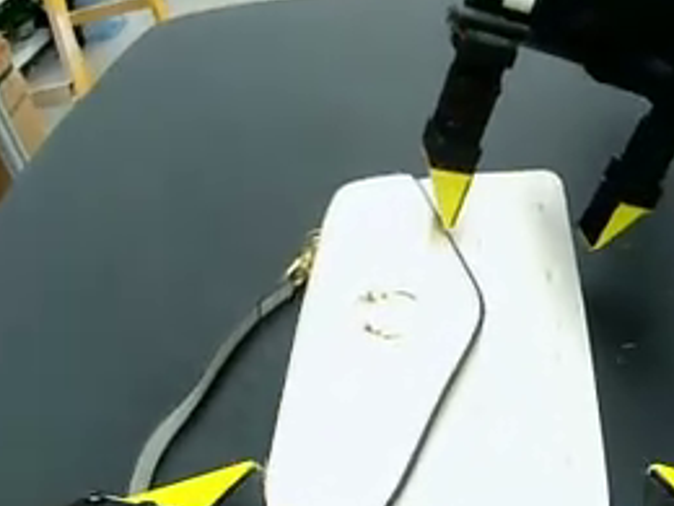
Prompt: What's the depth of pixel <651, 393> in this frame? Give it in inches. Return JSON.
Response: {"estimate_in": 9.7}

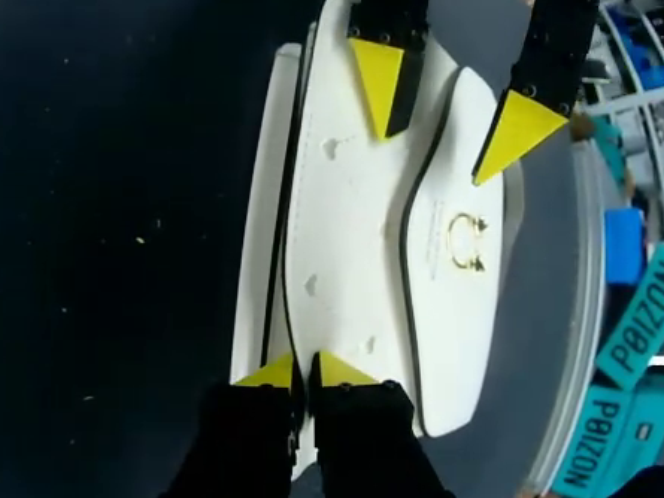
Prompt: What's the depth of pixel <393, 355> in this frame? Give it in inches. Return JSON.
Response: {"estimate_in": 5.4}

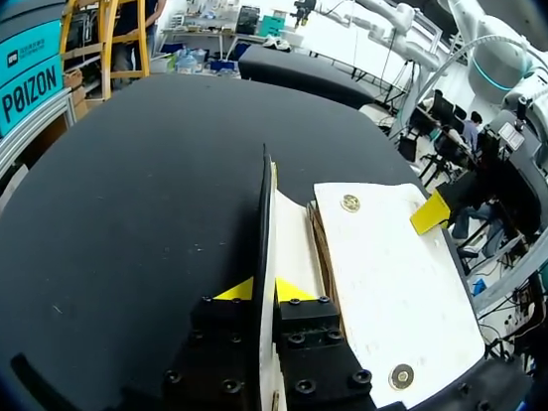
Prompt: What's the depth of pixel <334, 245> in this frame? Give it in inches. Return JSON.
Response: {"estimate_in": 5.7}

